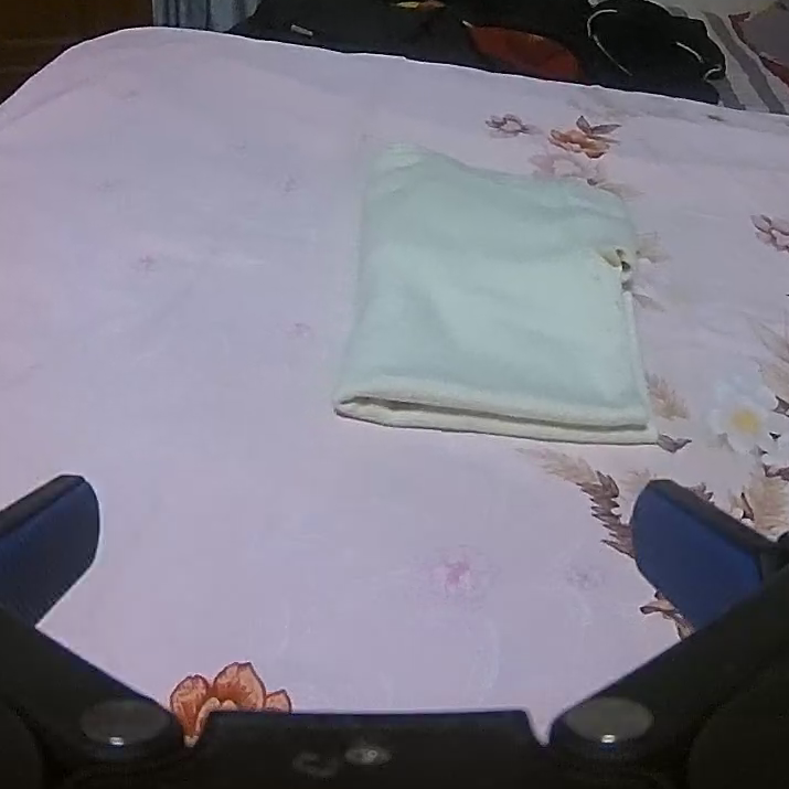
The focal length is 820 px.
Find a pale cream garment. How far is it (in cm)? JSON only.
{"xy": [494, 304], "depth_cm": 49.3}
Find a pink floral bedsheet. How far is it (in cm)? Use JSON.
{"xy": [59, 259], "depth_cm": 54.7}
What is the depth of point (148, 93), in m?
0.776
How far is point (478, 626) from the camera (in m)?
0.350
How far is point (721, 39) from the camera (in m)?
1.872
